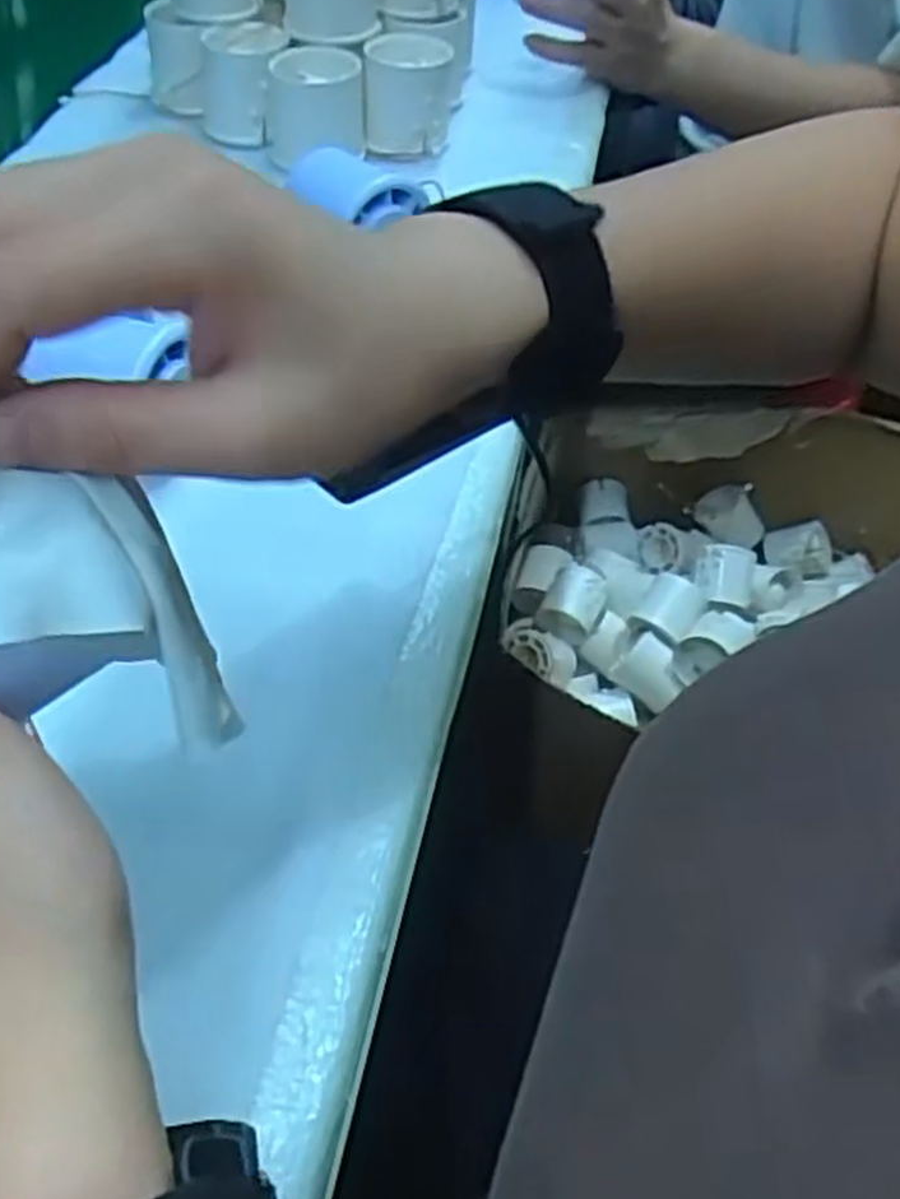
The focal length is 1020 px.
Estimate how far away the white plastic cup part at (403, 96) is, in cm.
59.8
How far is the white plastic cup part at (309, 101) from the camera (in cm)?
58.7
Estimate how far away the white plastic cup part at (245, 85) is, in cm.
60.3
